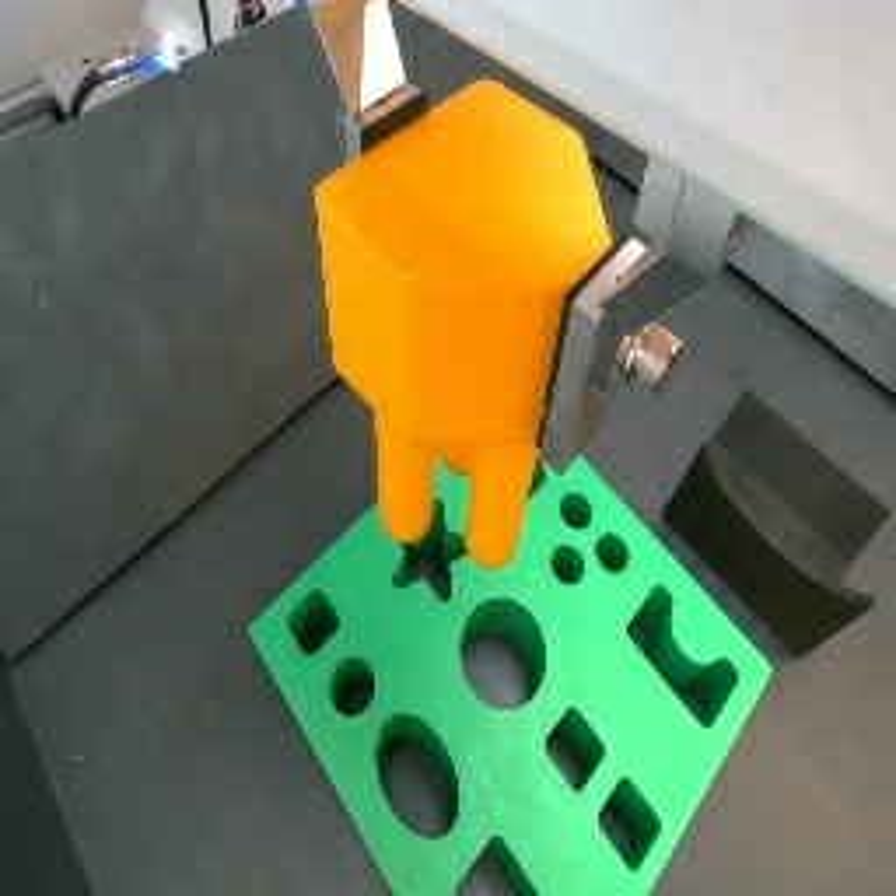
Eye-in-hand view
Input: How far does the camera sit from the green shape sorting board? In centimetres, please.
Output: 31.9
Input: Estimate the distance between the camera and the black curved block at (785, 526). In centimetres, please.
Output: 42.7
